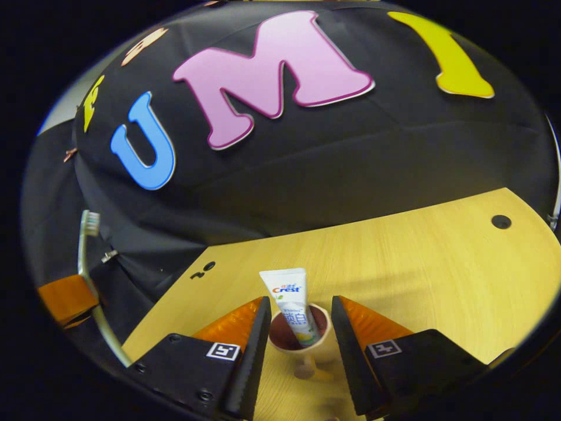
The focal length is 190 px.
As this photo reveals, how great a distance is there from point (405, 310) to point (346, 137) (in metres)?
0.360

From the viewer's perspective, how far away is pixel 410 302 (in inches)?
7.76

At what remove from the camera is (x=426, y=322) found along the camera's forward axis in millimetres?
149

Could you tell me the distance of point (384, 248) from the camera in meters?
0.336

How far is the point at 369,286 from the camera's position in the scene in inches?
10.77

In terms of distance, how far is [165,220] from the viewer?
66.0 centimetres

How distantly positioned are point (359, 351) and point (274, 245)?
20.46 inches

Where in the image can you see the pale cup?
(302, 347)

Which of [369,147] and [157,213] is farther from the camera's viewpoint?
[157,213]

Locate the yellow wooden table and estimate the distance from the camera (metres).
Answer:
(419,262), 0.252 metres

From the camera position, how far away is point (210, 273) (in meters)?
0.589

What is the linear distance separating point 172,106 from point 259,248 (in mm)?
549

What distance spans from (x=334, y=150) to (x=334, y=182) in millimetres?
85

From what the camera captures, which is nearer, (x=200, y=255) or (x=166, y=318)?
(x=166, y=318)

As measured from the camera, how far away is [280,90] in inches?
11.42

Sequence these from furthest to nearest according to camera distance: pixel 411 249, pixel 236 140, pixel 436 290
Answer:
pixel 236 140
pixel 411 249
pixel 436 290

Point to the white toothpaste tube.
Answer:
(287, 291)

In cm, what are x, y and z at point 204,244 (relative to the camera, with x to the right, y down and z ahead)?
(-34.6, 17.2, 79.0)

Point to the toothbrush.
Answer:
(87, 231)

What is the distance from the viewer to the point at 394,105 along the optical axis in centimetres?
25.0

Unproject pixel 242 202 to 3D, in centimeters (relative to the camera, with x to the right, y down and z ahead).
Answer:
(-10.5, -2.5, 51.3)
